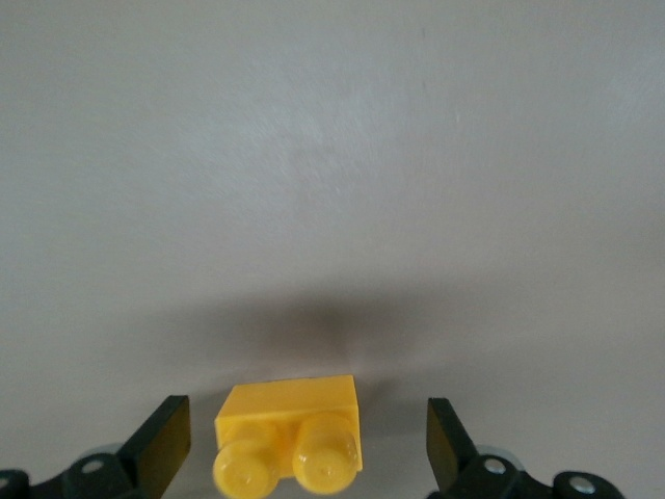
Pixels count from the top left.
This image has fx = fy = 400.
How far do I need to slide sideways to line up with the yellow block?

Left: 1 cm

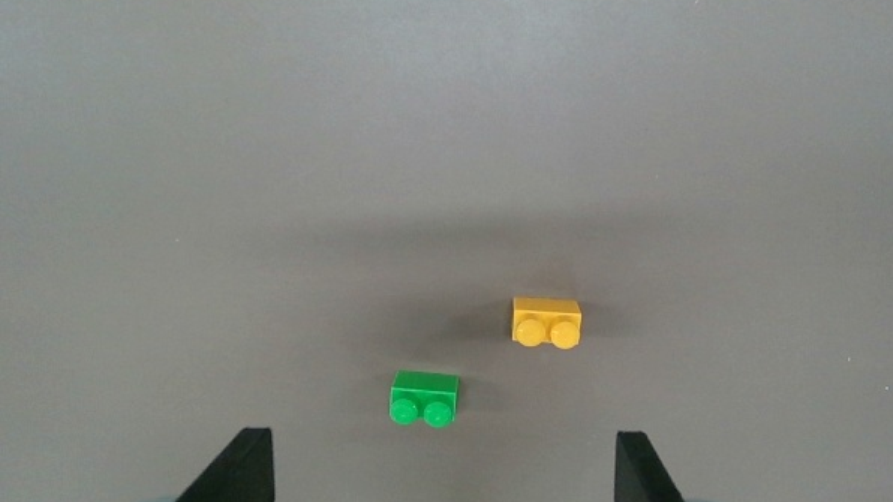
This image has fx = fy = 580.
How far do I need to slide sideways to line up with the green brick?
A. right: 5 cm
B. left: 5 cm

B

